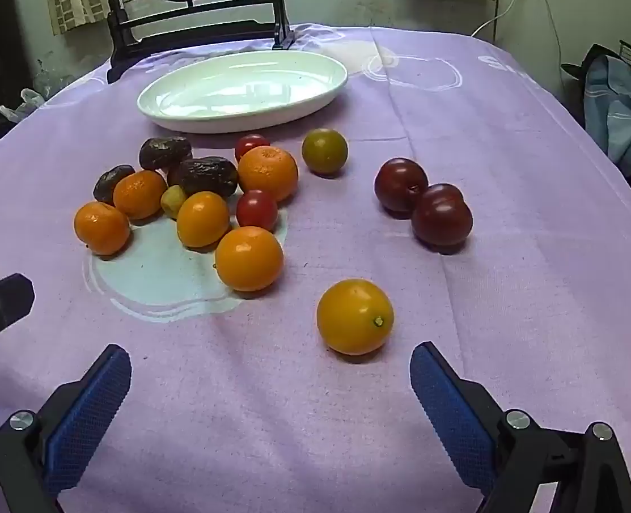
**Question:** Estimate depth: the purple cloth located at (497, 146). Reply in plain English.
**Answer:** The distance from the camera to the purple cloth located at (497, 146) is 31.1 cm.

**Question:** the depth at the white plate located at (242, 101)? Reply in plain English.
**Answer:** From the lens, the white plate located at (242, 101) is about 39.1 cm away.

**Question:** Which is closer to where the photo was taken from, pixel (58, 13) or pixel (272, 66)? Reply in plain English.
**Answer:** The nearer to the camera, of pixel (58, 13) and pixel (272, 66), is pixel (272, 66).

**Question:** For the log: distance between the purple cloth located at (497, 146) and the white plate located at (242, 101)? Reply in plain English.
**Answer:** The segment joining the purple cloth located at (497, 146) and the white plate located at (242, 101) has a length of 29.8 cm.

